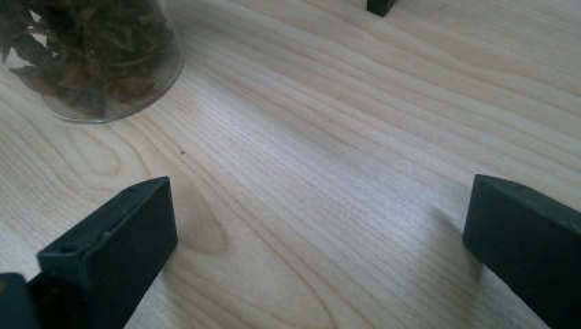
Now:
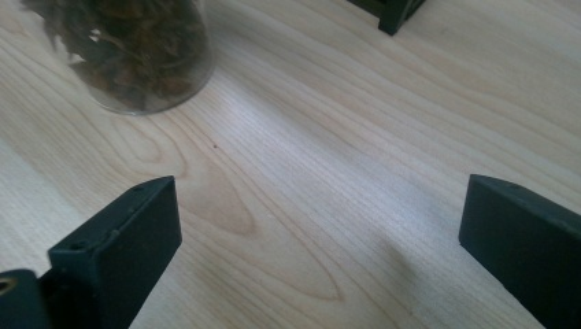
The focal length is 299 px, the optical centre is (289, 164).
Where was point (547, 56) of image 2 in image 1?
[567, 24]
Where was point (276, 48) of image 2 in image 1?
[252, 40]
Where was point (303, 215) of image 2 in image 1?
[286, 227]
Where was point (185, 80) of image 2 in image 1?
[149, 80]
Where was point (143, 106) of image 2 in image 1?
[102, 113]
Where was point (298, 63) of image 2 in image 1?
[276, 54]
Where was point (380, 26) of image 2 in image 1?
[368, 7]
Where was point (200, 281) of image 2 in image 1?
[162, 315]
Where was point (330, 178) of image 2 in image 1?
[318, 181]
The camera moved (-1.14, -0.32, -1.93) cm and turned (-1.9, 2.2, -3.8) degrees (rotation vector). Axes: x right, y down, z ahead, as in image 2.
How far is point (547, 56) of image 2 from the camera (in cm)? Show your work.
Same point in image 1: (567, 24)
Lens distortion: small
With the camera's turn undone = (567, 24) rotated by (1.9, -2.2, 3.8) degrees = (559, 35)
Shift in y = 35 - 56 = -21 px
Pixels from centre = 35 - 164 = -129 px
Depth = (focal length * move down - pixels from centre * move ahead) / shift = (299 * (-0.32) - (-129) * (-1.93)) / (-21) = (-95.68 - 248.97) / (-21) = -344.65 / (-21) = 16.4 cm
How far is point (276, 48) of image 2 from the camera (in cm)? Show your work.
Same point in image 1: (252, 40)
Lens distortion: small
With the camera's turn undone = (252, 40) rotated by (1.9, -2.2, 3.8) degrees = (248, 25)
Shift in x = 248 - 276 = -28 px
Pixels from centre = 248 - 289 = -41 px
Depth = (focal length * move right - pixels from centre * move ahead) / shift = (299 * (-1.14) - (-41) * (-1.93)) / (-28) = (-340.86 - 79.13) / (-28) = -419.99 / (-28) = 15.0 cm
